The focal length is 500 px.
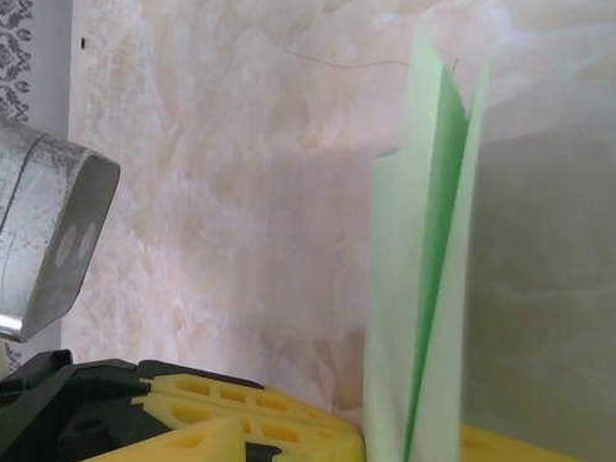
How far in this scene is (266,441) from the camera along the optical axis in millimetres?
111

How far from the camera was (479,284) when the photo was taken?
0.113 m

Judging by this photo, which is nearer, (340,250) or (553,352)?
(553,352)

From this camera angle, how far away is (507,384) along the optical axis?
10.5cm

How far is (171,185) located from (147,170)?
4.7cm

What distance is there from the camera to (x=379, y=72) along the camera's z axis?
14.3cm

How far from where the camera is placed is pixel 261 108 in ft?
0.650

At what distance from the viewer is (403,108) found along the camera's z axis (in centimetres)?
13.4

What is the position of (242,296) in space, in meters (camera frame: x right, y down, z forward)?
(-0.027, 0.027, 0.205)

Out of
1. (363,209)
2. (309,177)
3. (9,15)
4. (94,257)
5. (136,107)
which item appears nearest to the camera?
(363,209)

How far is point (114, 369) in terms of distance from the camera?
0.135 metres

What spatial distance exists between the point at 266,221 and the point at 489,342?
4.12 inches

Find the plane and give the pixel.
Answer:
(420, 260)

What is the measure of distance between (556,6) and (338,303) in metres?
0.097

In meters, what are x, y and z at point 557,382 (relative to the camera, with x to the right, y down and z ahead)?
(0.051, 0.031, 0.096)

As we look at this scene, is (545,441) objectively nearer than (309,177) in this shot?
Yes

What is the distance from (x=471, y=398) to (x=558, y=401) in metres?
0.022

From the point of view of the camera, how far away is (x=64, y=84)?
1.965 feet
